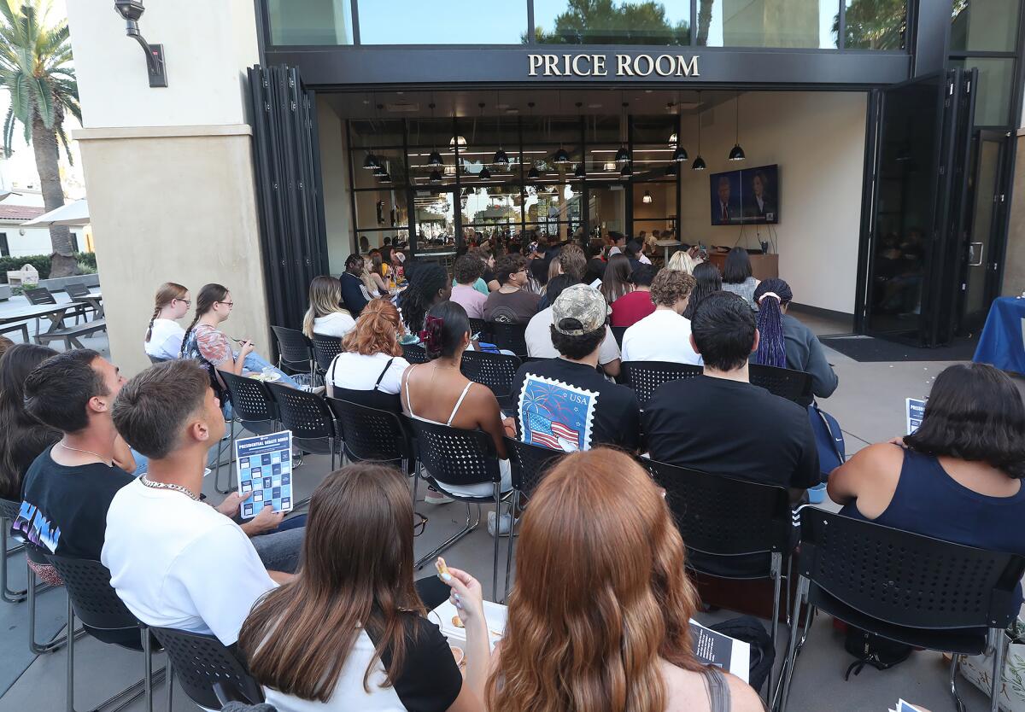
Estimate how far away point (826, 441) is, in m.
2.66
